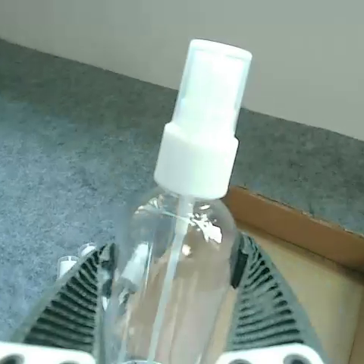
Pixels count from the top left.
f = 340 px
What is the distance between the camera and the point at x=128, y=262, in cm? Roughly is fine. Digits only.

11

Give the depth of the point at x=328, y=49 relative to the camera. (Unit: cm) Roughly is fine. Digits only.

34

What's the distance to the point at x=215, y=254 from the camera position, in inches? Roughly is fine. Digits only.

4

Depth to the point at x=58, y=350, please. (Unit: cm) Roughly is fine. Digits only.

7

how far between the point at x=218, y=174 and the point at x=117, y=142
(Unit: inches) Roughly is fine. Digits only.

12

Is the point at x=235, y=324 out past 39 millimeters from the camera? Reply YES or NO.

YES.

